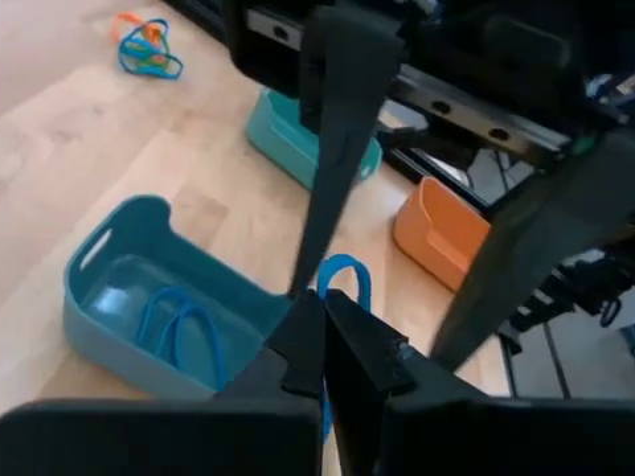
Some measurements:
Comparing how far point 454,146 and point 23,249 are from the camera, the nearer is point 454,146.
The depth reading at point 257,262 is 380 millimetres.
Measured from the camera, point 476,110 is 136 millimetres away.
